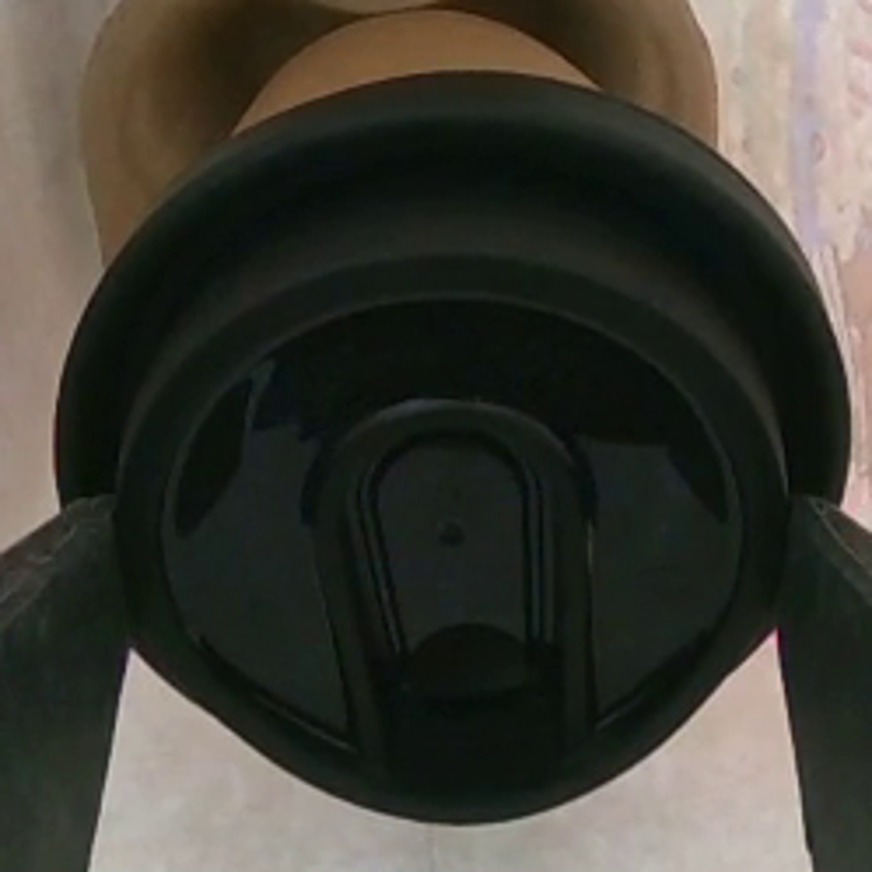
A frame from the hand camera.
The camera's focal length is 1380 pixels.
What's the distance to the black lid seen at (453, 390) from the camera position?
roughly 13.3 cm
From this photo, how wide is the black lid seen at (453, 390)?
roughly 7.6 cm
